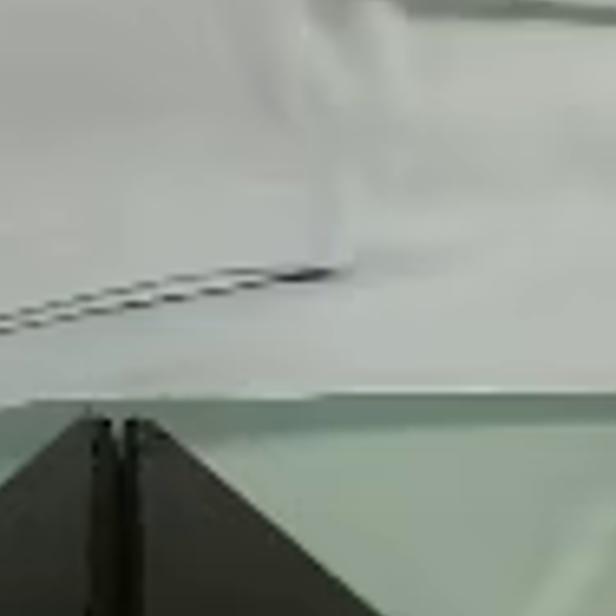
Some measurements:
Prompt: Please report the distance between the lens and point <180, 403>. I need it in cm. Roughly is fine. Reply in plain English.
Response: The z-distance from the camera to point <180, 403> is 36 cm.

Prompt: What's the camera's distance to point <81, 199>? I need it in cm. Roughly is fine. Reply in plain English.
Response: The camera sees point <81, 199> at a depth of 35 cm.

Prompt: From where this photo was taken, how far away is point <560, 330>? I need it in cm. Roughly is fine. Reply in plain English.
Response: Point <560, 330> sits 43 cm from the camera.

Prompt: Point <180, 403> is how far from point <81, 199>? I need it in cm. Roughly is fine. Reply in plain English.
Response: The real-world distance between point <81, 199> and point <180, 403> is approximately 5 cm.

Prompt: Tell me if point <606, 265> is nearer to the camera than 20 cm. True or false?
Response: false

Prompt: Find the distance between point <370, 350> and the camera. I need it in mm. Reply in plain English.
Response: The distance from the camera to point <370, 350> is 394 mm.

